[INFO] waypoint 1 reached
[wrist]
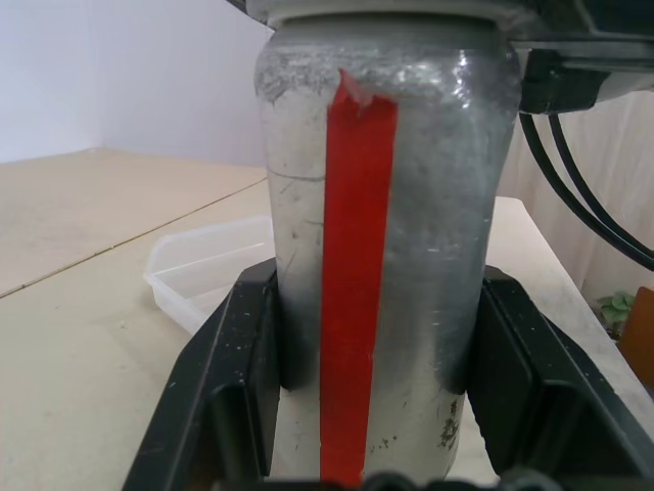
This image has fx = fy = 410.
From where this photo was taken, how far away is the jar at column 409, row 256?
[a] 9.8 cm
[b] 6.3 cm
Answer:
b
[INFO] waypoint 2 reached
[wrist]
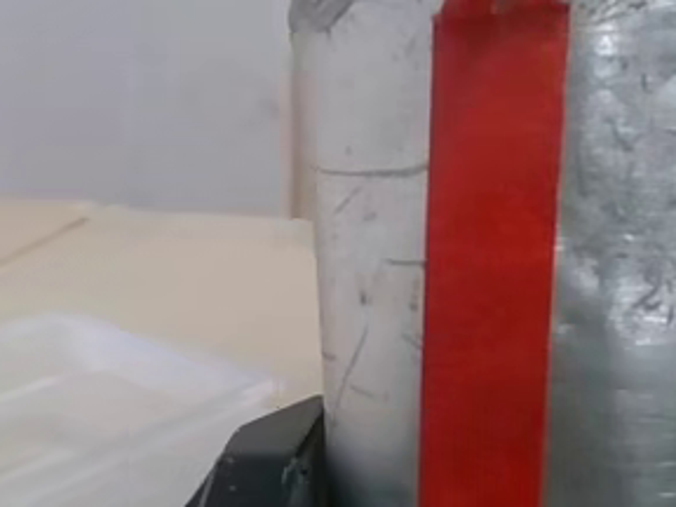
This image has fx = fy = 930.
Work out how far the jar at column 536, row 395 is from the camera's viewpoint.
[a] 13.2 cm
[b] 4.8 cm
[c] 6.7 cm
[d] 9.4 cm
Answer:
c
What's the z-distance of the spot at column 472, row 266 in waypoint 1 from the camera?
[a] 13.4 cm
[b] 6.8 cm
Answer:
b
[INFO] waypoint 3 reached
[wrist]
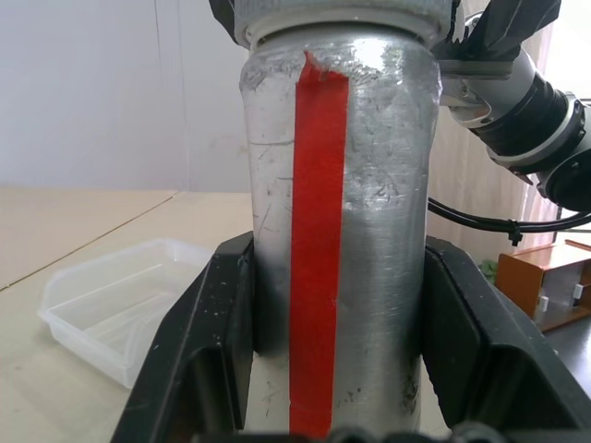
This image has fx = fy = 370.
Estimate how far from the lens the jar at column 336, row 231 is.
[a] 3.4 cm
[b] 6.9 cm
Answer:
b
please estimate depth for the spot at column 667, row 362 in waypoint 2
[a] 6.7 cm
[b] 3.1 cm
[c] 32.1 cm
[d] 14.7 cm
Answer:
a
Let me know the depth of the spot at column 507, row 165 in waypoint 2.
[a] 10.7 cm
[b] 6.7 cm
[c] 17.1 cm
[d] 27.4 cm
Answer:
b
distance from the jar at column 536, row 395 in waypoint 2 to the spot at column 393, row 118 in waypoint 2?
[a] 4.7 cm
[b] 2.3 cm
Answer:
b
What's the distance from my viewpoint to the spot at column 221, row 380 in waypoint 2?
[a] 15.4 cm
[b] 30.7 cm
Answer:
b
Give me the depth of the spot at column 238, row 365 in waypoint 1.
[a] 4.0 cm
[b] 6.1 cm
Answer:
b
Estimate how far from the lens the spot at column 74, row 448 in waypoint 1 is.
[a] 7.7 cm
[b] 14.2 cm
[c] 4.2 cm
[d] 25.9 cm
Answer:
b
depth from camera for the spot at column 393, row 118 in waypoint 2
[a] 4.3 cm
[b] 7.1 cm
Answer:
b
